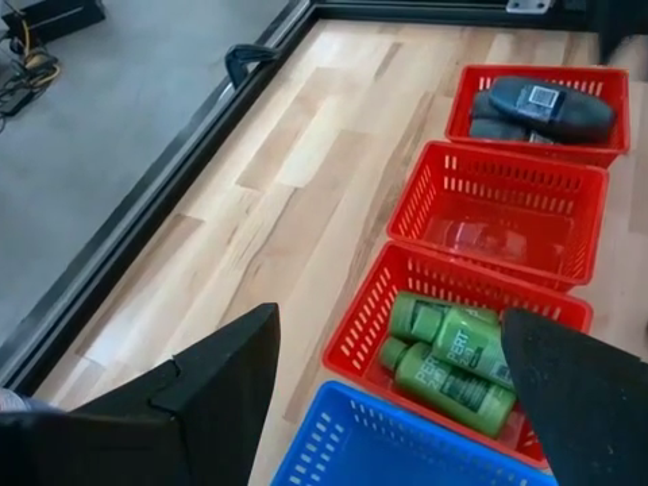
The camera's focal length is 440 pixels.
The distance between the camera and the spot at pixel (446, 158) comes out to 16 inches.
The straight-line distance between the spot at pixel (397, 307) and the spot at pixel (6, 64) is 135 inches.
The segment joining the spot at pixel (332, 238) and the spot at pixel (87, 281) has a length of 10 inches.
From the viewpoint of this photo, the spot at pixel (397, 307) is 13 inches away.
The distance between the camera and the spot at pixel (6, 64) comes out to 112 inches.
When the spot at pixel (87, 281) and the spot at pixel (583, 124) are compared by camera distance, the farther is the spot at pixel (87, 281).
